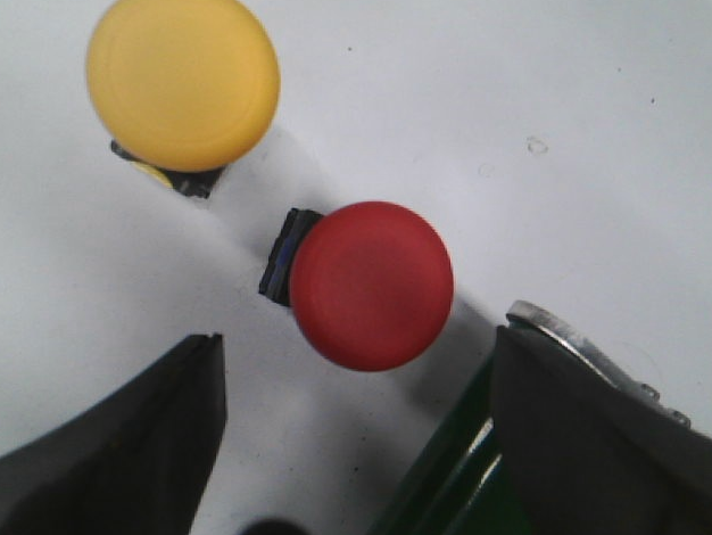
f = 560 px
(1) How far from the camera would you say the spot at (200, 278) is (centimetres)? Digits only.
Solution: 18.8
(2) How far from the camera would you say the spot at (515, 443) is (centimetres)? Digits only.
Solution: 10.9
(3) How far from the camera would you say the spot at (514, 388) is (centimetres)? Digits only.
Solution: 11.1
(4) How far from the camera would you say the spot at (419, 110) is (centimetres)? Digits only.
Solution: 20.3
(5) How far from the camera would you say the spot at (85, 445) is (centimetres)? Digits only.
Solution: 7.4
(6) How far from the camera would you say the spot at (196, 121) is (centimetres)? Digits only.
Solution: 11.4
